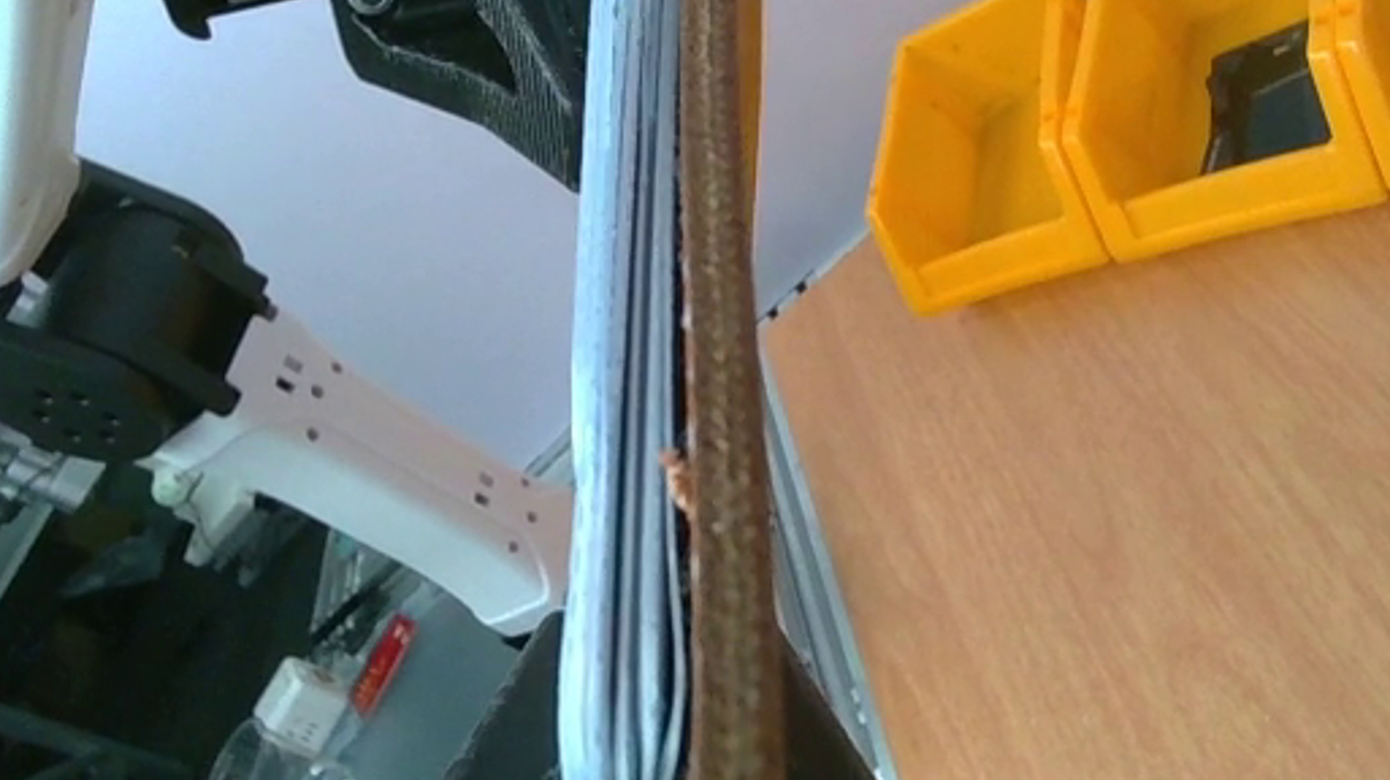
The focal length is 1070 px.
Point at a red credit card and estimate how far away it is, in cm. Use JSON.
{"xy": [391, 648], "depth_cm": 93.9}
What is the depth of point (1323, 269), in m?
0.457
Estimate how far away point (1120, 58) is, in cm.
53.8
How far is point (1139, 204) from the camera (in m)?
0.498
